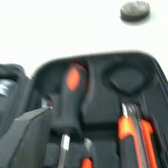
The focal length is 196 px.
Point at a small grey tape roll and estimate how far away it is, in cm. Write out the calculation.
Position in the image: (135, 10)
Edge pixels: (120, 11), (149, 11)
Apparent size = 149 - 120 = 29 px
Physical size ≈ 5.0 cm
Depth = focal length × physical size / apparent size = 196 × 5.0 / 29 = 33.8 cm
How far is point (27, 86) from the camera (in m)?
0.209
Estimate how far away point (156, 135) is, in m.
0.160
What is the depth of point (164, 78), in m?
0.194
